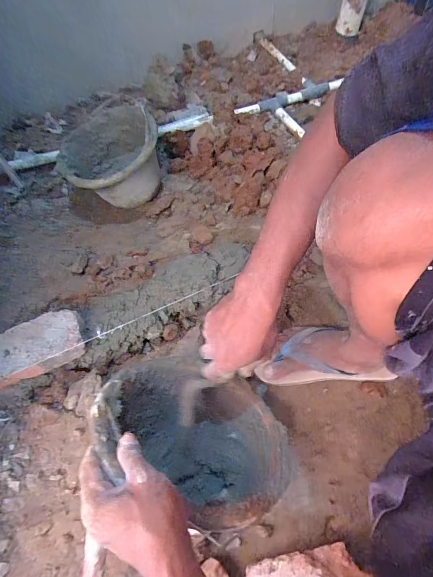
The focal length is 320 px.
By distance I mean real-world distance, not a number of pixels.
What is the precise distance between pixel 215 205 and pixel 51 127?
0.676 m

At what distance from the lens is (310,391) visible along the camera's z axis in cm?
58.2

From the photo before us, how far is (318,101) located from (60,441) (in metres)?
1.213

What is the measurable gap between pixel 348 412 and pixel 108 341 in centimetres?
47.6

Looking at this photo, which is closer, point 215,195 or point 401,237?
point 401,237

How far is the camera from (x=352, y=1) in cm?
122.8

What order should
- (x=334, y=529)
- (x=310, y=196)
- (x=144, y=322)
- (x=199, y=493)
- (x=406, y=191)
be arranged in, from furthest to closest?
1. (x=144, y=322)
2. (x=334, y=529)
3. (x=199, y=493)
4. (x=310, y=196)
5. (x=406, y=191)

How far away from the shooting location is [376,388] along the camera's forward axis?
1.868 ft

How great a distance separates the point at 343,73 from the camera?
114.7 cm

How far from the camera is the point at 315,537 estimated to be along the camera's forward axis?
494 mm

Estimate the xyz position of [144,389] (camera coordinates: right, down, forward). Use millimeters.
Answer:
(-109, 153, 487)

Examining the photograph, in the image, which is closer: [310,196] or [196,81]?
[310,196]

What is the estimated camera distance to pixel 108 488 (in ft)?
0.977

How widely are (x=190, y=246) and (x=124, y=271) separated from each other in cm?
16.5

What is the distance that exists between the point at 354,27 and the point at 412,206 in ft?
5.241

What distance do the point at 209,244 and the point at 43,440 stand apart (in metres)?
0.518

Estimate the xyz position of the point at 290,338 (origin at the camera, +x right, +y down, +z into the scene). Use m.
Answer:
(0.135, 0.092, 0.587)

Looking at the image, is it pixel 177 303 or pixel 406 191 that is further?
pixel 177 303

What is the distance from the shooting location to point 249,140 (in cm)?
91.0

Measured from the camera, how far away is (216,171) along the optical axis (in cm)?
91.7

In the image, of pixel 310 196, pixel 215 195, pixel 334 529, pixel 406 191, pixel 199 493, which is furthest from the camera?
pixel 215 195

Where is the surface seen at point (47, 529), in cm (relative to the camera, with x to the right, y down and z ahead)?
(-27.1, 38.7, 51.6)

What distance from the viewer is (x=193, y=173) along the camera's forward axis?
947 millimetres
